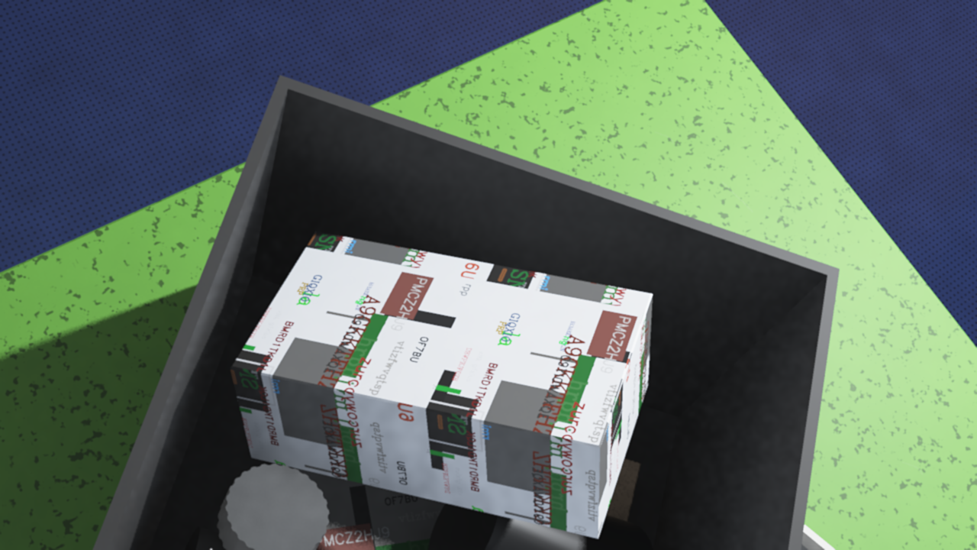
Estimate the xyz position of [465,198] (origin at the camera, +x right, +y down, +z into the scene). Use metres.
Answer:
(-0.012, -0.040, 0.730)

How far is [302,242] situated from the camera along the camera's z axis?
817 millimetres

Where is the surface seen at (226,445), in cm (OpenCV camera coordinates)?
(-15.5, 10.1, 82.2)

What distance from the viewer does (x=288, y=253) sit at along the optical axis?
0.83m

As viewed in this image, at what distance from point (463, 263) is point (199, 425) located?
227 millimetres

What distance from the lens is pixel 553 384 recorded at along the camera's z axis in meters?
0.63

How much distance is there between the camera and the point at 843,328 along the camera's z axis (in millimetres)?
962

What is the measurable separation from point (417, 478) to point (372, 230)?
0.18 meters

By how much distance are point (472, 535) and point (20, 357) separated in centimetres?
29.3

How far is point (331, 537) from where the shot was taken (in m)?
0.78

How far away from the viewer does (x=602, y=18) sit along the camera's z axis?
102.9cm

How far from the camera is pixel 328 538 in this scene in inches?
30.81

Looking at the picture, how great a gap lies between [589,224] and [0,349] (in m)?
0.36

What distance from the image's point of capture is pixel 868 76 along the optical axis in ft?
7.10

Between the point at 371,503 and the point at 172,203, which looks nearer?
the point at 371,503

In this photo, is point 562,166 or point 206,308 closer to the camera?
point 206,308

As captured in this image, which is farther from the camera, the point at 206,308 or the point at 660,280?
the point at 660,280

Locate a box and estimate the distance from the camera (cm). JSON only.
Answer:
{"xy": [448, 380], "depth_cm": 63.3}
